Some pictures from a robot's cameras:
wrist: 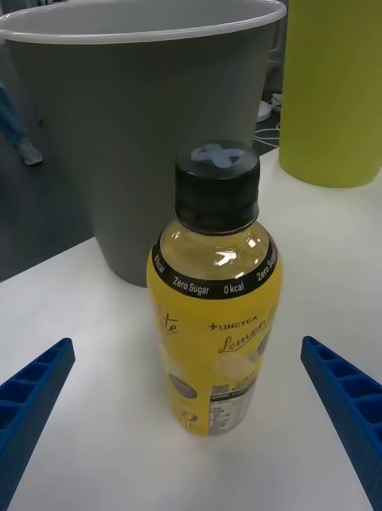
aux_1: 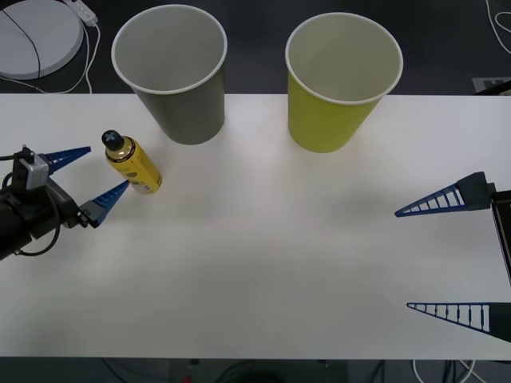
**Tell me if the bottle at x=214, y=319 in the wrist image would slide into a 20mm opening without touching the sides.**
No.

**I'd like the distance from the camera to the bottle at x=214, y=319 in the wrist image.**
124mm.

